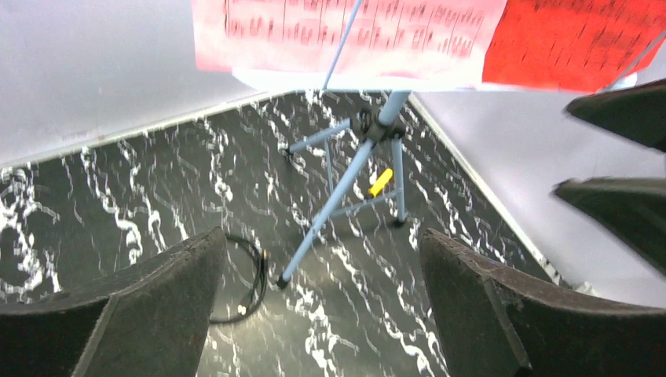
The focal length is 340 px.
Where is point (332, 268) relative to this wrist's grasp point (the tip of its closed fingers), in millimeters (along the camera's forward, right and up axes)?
(475, 13, -122)

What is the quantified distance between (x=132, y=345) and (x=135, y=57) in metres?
0.607

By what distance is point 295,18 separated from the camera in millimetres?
206

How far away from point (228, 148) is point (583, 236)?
768 millimetres

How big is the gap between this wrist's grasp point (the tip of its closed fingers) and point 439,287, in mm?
54

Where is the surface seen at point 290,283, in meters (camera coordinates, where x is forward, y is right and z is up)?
(0.591, -0.064, -0.160)

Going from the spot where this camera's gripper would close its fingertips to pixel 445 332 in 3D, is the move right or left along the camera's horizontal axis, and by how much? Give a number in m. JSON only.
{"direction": "right", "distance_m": 0.043}

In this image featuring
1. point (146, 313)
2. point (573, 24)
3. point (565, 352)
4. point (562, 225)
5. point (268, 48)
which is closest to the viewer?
point (565, 352)

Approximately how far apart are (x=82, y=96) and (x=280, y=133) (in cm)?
35.6

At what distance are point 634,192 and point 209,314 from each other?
0.221 m

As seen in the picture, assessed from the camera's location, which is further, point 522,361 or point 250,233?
point 250,233

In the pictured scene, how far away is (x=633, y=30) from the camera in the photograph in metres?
0.285

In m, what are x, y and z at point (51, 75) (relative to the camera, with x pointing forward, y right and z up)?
(0.506, -0.416, 0.175)

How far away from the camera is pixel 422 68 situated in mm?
247

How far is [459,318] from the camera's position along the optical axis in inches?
4.09

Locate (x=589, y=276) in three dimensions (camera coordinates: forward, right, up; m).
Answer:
(0.737, 0.578, -0.187)

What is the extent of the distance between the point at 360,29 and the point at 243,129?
1.760 feet

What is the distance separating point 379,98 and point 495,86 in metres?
0.613

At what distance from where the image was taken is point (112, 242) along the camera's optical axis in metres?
0.549

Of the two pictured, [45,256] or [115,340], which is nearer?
[115,340]

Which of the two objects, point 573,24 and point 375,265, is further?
point 375,265

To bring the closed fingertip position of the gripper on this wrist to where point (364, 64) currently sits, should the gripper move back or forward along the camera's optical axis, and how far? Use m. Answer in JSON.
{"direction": "forward", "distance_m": 0.084}

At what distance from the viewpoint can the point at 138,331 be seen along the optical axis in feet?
0.261

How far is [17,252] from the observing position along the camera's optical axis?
508 millimetres

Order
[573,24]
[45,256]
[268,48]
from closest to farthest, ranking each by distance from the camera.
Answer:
1. [268,48]
2. [573,24]
3. [45,256]

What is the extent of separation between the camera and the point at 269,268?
595 millimetres

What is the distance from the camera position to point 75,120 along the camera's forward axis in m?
0.588
